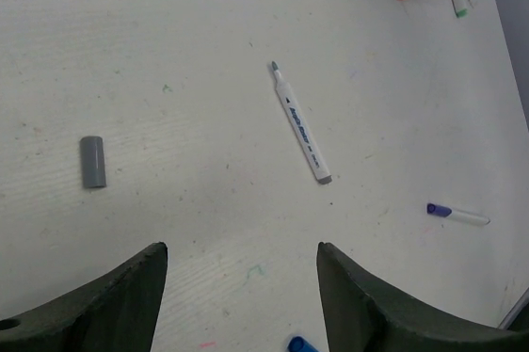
* **the stubby dark grey cap actual length:** 0.031 metres
* **the stubby dark grey cap aperture needed:** 0.013 metres
* **nearer of the blue-capped pen at (x=298, y=347) and the stubby dark grey cap:** the stubby dark grey cap
